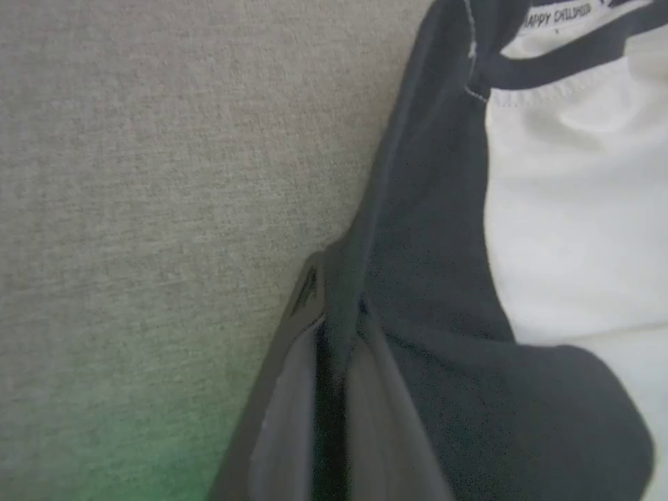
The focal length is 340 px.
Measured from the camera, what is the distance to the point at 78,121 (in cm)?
10.0

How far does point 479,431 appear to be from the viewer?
10.2 centimetres

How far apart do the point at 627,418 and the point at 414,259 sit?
0.264ft

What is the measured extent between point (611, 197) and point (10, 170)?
0.199m

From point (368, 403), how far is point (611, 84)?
0.159 m

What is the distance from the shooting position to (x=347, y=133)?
113 millimetres

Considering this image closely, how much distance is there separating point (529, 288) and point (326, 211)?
0.071m

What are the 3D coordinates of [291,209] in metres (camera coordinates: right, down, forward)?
(-0.013, -0.013, 0.102)

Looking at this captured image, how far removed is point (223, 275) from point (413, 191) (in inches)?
2.64

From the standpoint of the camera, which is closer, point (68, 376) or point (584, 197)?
point (68, 376)

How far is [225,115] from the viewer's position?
0.108 metres

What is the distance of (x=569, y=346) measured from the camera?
0.369 feet

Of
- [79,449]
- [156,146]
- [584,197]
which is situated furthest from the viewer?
[584,197]

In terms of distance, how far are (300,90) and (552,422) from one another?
0.131 metres

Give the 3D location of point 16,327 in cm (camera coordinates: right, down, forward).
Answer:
(-8.2, 2.0, 8.2)

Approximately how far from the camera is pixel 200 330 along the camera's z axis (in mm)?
90

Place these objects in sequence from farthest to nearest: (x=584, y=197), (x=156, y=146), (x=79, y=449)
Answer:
(x=584, y=197)
(x=156, y=146)
(x=79, y=449)

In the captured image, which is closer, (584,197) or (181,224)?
(181,224)

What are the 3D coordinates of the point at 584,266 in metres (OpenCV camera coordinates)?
(0.085, 0.005, 0.118)

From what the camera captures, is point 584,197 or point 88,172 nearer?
point 88,172

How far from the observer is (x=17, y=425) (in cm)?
7.7

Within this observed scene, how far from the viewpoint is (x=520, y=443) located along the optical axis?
0.101 metres

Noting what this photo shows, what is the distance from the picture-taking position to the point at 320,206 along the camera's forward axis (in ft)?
0.341
